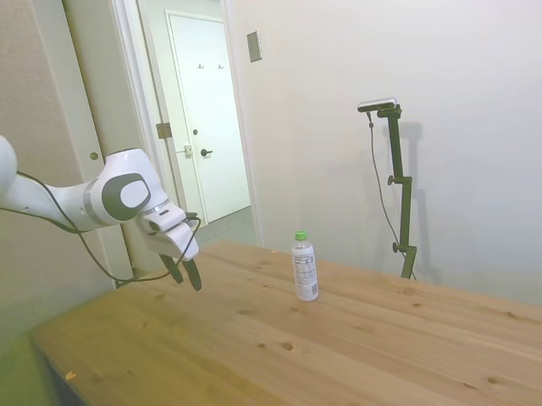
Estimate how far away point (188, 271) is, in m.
0.753
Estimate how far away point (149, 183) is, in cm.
70.1
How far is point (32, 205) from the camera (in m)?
0.587
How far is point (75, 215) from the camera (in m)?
0.632
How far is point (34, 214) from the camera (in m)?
0.598
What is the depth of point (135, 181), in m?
0.649
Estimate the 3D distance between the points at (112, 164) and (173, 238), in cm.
18.9
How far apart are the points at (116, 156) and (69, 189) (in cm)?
11.0
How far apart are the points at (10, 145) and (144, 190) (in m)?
0.233
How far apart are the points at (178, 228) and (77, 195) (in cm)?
19.7
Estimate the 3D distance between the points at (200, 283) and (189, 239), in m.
0.137
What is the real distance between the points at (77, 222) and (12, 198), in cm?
11.7
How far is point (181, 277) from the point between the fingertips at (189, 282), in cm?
4.1
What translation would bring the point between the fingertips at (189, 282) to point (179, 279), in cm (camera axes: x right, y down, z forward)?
-3.2, -0.2, 2.6
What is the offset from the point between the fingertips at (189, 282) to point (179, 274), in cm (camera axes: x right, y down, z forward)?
-3.0, -1.5, 2.7
